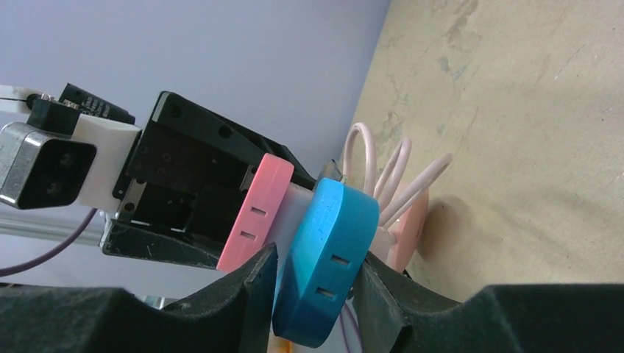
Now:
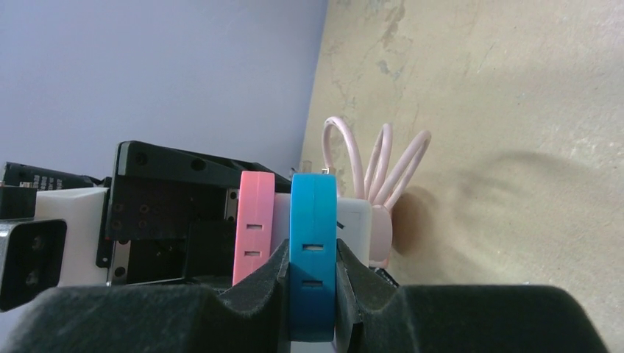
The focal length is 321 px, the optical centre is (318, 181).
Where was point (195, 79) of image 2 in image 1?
[249, 58]
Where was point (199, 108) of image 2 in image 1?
[249, 87]
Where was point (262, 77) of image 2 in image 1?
[315, 63]
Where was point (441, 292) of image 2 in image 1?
on the gripper
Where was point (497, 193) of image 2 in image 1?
[557, 220]
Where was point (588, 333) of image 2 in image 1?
on the gripper
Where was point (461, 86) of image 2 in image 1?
[532, 93]
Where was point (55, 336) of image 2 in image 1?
on the gripper
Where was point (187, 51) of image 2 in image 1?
[245, 29]
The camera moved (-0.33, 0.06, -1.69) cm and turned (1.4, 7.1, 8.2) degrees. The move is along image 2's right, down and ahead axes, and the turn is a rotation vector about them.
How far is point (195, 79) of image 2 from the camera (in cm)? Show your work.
Same point in image 1: (249, 58)
Lens distortion: small
Without the rotation = (249, 58) rotated by (-1.4, -7.1, -8.2) degrees = (190, 77)
Shift in x = 190 - 195 = -5 px, too small to triangulate
Depth by eye ≈ 66.2 cm
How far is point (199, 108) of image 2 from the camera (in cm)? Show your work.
Same point in image 1: (249, 87)
Lens distortion: small
Without the rotation = (249, 87) rotated by (-1.4, -7.1, -8.2) degrees = (194, 106)
Shift in x = 194 - 199 = -5 px, too small to triangulate
Depth by eye ≈ 68.1 cm
